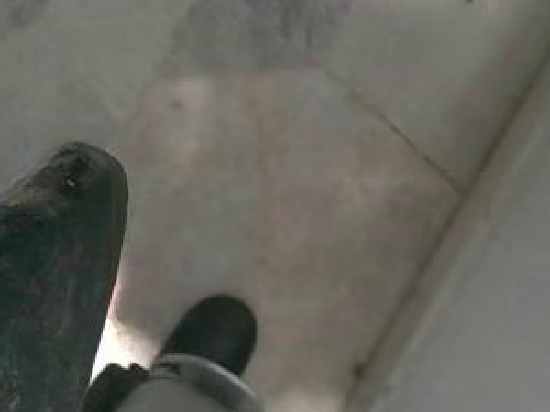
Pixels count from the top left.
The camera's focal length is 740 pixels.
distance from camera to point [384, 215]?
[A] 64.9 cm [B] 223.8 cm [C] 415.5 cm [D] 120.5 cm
[A]
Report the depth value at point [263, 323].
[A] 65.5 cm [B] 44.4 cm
[A]
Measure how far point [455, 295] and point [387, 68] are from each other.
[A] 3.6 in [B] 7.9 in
[B]
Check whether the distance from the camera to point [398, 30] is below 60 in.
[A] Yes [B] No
[A]
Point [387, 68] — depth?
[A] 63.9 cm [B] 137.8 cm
[A]
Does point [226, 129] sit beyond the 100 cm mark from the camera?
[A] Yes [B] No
[B]
